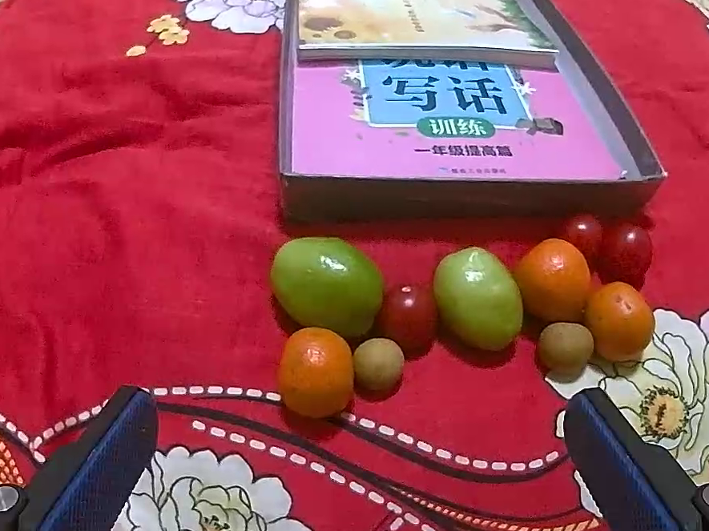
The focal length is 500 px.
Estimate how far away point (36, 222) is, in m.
0.246
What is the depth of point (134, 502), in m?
0.184
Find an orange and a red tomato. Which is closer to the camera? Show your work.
Orange: at (316, 368), depth ~ 19.7 cm
Red tomato: at (408, 311), depth ~ 22.5 cm
Comparison: 19.7 < 22.5
Closer: orange
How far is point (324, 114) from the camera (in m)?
0.309
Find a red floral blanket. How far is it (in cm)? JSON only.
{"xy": [75, 227], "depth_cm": 24.7}
